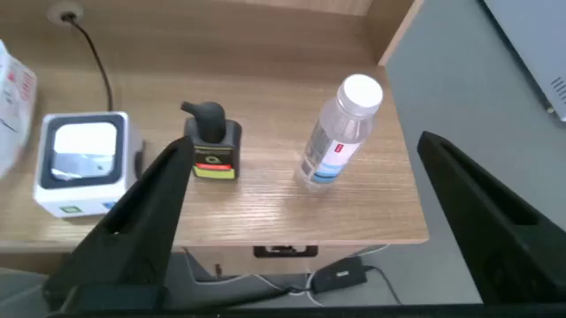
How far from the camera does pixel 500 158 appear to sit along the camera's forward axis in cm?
147.4

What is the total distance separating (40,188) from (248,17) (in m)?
0.46

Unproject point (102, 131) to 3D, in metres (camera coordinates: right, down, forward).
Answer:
(-0.220, -0.033, 0.349)

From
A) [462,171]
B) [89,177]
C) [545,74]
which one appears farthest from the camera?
[545,74]

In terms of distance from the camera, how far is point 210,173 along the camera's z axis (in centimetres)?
39.0

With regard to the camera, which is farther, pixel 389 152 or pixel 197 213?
pixel 389 152

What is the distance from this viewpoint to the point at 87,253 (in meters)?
0.07

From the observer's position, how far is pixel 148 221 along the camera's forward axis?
7.9 centimetres

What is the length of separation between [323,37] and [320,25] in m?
0.04

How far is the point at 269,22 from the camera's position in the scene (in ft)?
1.90

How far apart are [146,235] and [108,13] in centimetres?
60.3

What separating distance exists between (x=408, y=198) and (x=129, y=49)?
0.53m

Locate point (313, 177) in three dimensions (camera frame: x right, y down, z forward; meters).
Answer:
(0.042, 0.026, 0.390)

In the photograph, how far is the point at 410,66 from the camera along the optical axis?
164.3 cm

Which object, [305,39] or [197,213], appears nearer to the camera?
[197,213]

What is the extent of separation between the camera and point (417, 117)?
1504mm

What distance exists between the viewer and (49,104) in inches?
16.72

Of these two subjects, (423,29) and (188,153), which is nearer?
(188,153)

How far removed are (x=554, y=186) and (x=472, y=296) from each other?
30.79 inches

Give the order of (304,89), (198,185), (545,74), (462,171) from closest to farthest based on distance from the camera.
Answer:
1. (462,171)
2. (198,185)
3. (304,89)
4. (545,74)

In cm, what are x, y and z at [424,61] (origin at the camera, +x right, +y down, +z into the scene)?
(83.1, -57.2, 168.3)

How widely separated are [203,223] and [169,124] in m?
0.17

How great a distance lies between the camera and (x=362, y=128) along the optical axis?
28.9cm
